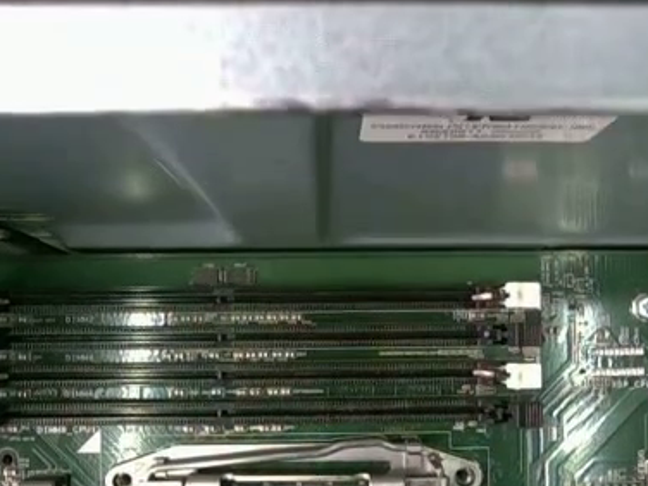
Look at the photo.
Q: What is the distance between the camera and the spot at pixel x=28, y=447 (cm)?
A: About 18.4 cm.
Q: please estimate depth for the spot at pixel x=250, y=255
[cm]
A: About 19.0 cm.
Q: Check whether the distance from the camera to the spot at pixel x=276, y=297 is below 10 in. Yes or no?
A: Yes.
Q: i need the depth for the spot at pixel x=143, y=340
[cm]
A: About 18.7 cm.
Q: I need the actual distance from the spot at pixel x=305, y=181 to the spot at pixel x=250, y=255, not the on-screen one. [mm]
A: About 81 mm.
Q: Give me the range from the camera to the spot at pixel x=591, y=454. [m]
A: About 0.184 m.
